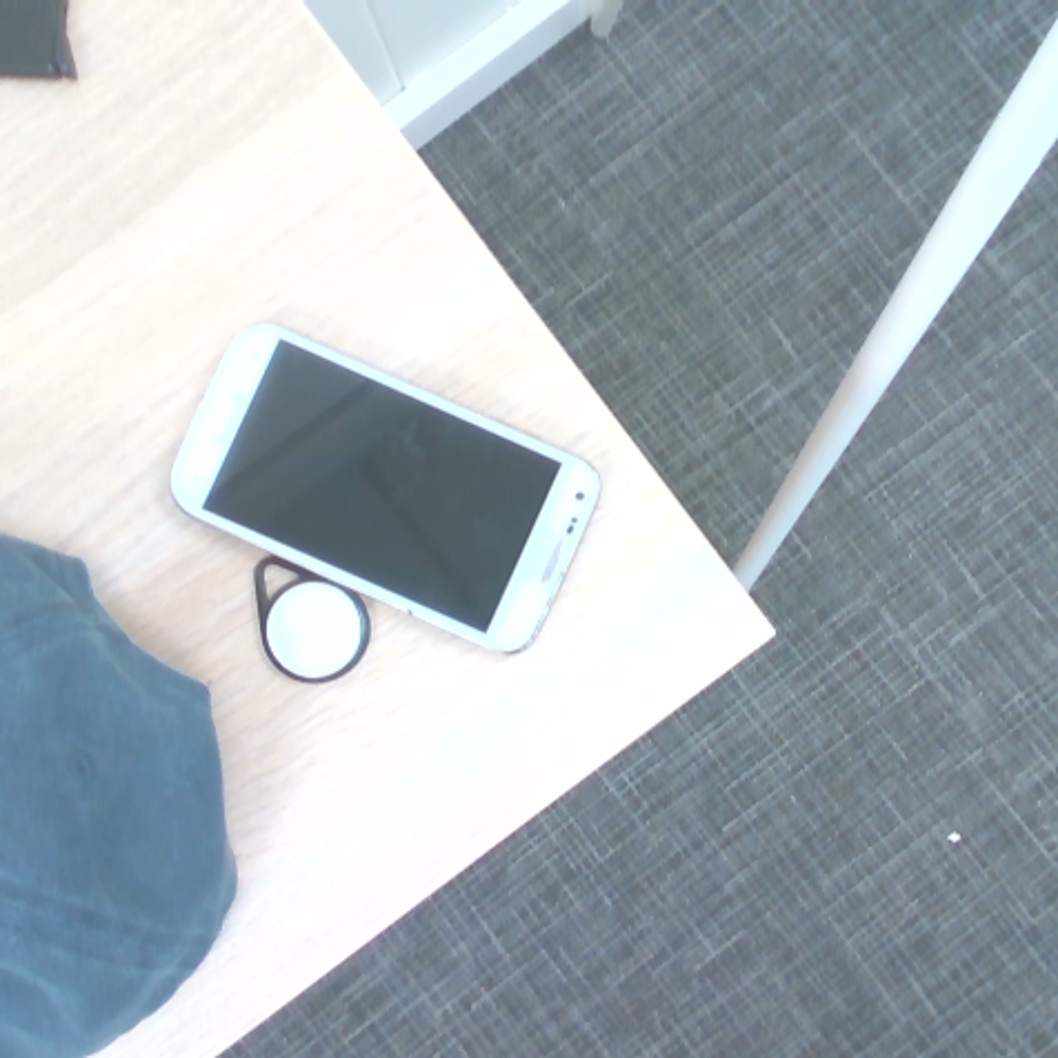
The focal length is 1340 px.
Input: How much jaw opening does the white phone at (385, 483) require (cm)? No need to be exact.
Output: about 7 cm
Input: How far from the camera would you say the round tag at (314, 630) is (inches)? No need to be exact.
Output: about 17 in
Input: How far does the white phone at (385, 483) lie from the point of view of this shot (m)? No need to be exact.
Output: about 0.43 m
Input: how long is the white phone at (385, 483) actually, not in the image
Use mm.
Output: about 127 mm
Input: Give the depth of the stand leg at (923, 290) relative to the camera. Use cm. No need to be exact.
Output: about 65 cm
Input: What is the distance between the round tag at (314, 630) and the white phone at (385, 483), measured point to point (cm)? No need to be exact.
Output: about 5 cm
